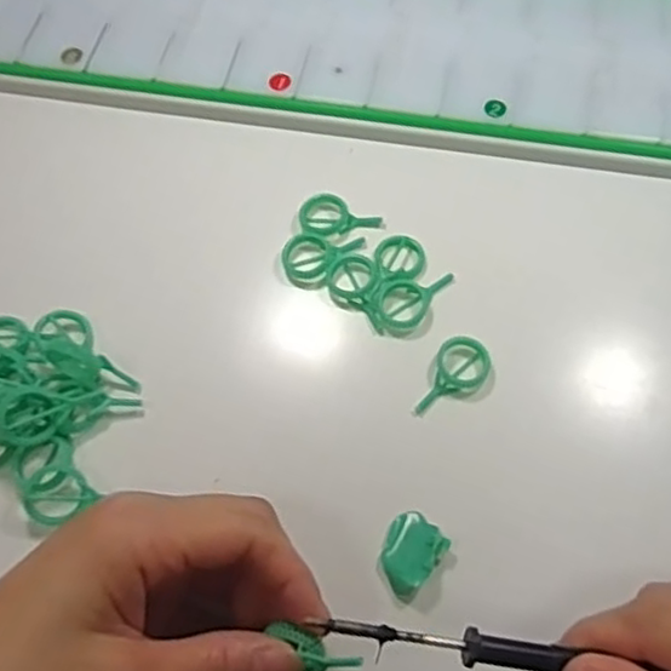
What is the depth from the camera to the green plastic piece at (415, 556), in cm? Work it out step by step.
Edge pixels: (436, 526), (391, 590)
Real size across the line of sight ≈ 3.0 cm
Apparent size = √((436 - 391)² + (590 - 526)²) = 78 px
Focal length ≈ 760 px
Depth = focal length × real size / apparent size = 760 × 3.0 / 78 = 29.2 cm
